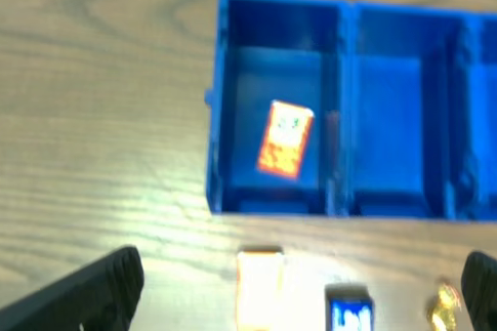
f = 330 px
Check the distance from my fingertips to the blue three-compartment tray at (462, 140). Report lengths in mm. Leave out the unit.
211
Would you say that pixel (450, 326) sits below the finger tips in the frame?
yes
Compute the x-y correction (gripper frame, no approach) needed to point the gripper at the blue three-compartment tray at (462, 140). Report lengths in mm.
right by 119 / down by 36
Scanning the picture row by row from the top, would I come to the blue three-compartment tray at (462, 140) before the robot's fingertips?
yes
